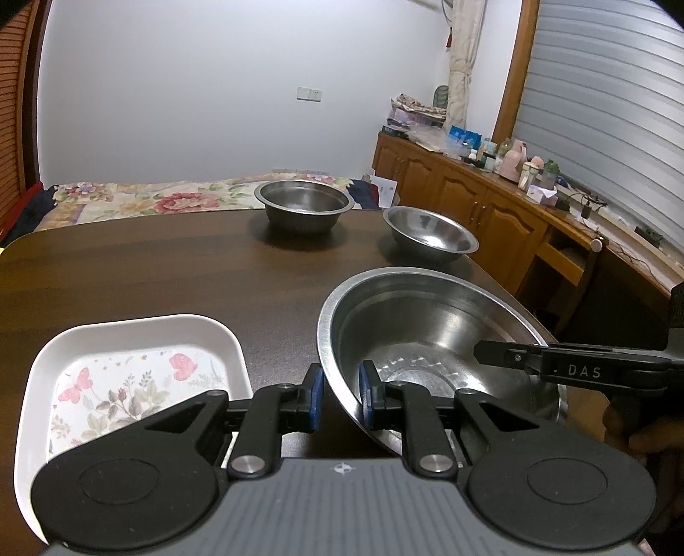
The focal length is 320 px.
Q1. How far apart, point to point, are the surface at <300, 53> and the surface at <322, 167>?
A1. ~2.8 ft

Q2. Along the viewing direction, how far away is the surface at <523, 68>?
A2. ~4.3 ft

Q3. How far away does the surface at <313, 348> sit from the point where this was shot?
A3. ~0.8 ft

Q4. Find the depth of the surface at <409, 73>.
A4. ~6.2 ft

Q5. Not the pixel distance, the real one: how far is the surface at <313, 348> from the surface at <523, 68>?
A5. ~6.8 ft

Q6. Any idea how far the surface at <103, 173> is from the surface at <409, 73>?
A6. ~7.4 ft

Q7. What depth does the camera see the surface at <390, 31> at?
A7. ~5.3 ft

